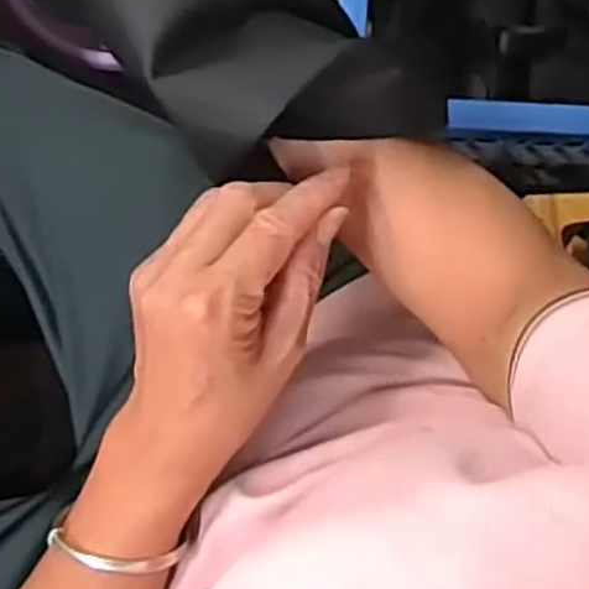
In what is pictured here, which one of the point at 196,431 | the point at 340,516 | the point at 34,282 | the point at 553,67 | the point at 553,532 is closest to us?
the point at 553,532

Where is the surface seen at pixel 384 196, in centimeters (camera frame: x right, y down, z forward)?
(4.2, -4.6, 40.0)

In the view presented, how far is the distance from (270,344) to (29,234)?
0.27 meters

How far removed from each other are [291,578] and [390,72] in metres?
0.21

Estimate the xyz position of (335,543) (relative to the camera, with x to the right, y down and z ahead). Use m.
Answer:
(0.015, 0.088, 0.314)

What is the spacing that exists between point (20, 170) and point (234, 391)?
0.27 metres

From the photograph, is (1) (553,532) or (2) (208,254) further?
(2) (208,254)

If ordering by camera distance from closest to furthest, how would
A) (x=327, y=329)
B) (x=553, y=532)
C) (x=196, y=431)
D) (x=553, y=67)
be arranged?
1. (x=553, y=532)
2. (x=196, y=431)
3. (x=327, y=329)
4. (x=553, y=67)

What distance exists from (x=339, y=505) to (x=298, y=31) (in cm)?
18.9

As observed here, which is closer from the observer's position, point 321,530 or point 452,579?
point 452,579

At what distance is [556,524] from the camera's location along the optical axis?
0.786 ft

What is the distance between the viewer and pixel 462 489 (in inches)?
10.51

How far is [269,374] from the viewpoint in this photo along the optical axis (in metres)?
0.36

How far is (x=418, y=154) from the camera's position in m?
0.39

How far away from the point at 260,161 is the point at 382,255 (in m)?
0.07

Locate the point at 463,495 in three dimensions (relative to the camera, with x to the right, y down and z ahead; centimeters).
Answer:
(5.1, 6.0, 26.5)

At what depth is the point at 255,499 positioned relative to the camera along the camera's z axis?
0.39 m

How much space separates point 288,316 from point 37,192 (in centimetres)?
26.2

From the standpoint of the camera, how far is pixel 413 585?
0.860ft

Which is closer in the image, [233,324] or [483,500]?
[483,500]

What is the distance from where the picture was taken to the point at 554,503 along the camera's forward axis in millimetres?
245

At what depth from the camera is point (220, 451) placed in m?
0.38

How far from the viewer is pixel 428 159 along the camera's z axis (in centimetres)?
39.7
